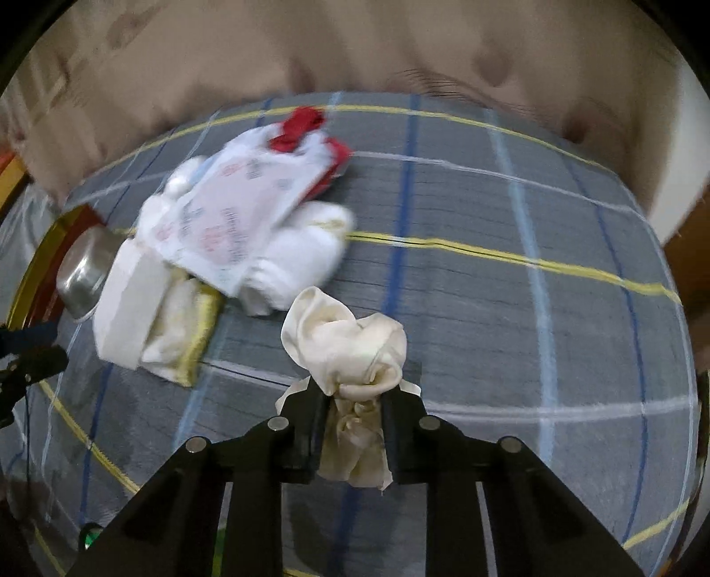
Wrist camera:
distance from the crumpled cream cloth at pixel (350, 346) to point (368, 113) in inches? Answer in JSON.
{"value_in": 12.2}

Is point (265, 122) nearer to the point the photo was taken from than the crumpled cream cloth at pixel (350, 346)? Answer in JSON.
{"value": false}

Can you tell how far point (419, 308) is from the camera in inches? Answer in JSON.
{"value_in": 6.2}

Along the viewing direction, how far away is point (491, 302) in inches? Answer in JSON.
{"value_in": 6.1}

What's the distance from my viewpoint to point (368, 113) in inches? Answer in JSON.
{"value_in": 11.0}

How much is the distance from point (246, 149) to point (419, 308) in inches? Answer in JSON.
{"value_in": 6.4}

